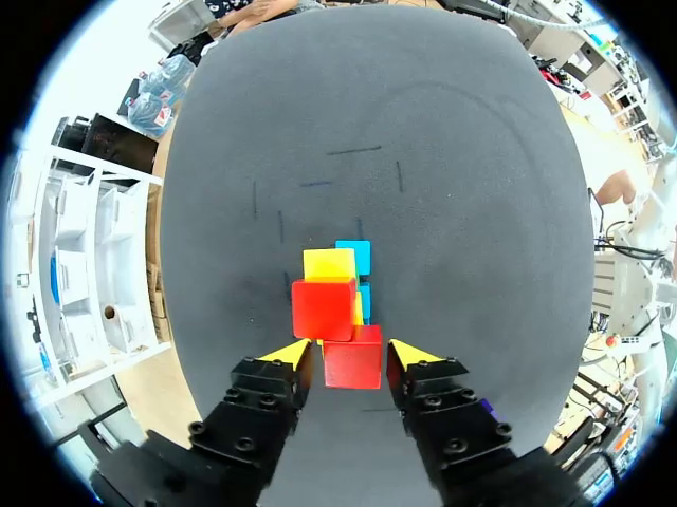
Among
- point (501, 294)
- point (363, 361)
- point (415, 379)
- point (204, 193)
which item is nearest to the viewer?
point (415, 379)

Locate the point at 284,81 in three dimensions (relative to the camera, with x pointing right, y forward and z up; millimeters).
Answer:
(-90, 228, 246)

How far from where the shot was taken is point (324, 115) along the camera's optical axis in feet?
0.73

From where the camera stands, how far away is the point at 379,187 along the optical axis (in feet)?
0.72

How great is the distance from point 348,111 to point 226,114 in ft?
0.59

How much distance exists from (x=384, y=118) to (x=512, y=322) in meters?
0.28

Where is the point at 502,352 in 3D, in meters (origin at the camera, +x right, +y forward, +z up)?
(0.191, 0.209, -0.116)

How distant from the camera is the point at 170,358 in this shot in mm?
1055

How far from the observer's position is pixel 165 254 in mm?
248

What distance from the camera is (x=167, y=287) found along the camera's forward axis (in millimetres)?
248

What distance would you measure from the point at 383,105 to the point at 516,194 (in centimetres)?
19.3

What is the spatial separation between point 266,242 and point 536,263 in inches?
12.82

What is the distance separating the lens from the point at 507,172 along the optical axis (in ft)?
0.67

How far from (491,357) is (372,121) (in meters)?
0.31

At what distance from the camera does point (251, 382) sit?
0.07 m

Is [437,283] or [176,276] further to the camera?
[176,276]

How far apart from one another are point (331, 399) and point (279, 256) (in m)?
0.18

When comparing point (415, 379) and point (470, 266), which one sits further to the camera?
point (470, 266)

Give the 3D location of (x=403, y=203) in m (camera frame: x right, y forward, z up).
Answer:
(0.056, 0.218, 0.056)

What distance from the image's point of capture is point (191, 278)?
24.4 centimetres

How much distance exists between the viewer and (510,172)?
204 mm

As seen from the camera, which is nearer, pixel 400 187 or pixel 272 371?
pixel 272 371

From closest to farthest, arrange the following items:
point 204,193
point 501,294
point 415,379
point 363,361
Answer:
1. point 415,379
2. point 363,361
3. point 501,294
4. point 204,193
